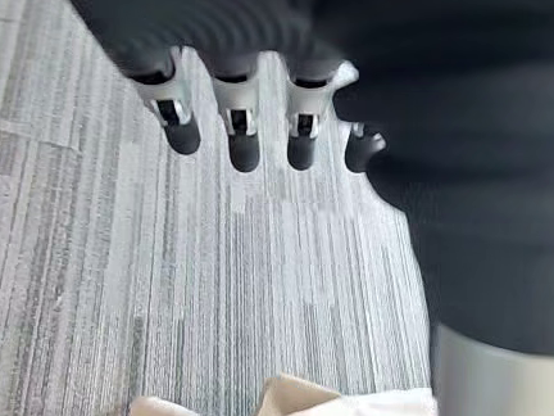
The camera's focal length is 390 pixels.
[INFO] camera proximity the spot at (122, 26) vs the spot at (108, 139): The spot at (122, 26).
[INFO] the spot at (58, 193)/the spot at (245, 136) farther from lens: The spot at (58, 193).
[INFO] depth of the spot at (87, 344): 55.5 cm.
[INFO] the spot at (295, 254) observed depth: 79.9 cm.
